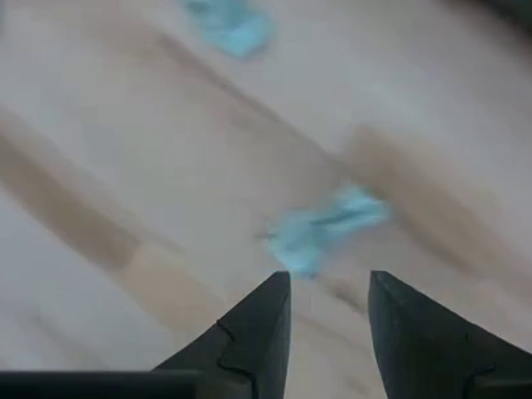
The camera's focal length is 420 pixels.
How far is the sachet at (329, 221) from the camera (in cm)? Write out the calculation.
Real span ≈ 5.7 cm
Edges: (279, 261), (368, 191)
Span in the image = √((368 - 279)² + (261 - 191)²) = 113 px
Distance = focal length · real span / span in the image = 420 · 5.7 / 113 = 21.2 cm
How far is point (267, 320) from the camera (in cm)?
7.6
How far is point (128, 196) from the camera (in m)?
0.231
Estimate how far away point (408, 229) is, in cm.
20.5
